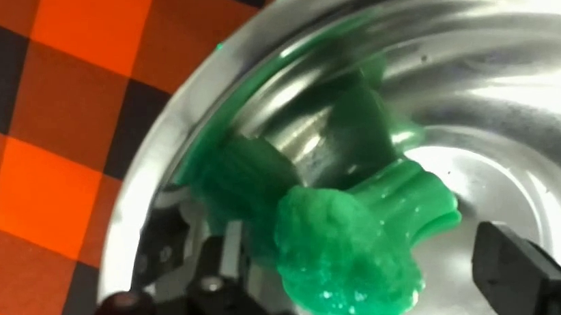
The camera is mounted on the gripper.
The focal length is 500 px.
[request] the depth at the spot at x=243, y=286? Tell me briefly.
[reply] Around 126 millimetres.
[request] How far from the spot at x=40, y=81 is the spot at x=293, y=260? Tell me briefly.
[reply] Estimated: 127 millimetres.
[request] Along the viewing direction, how far away is the spot at x=13, y=7? Tell me briefly.
[reply] Close to 198 millimetres.
[request] What's the camera's distance to the spot at x=545, y=122? Answer in a sentence.
[reply] It's roughly 166 millimetres from the lens.
[request] Please identify which of the spot at x=293, y=260 and the spot at x=65, y=232 is nearest the camera. Answer in a sentence.
[reply] The closer one is the spot at x=293, y=260.
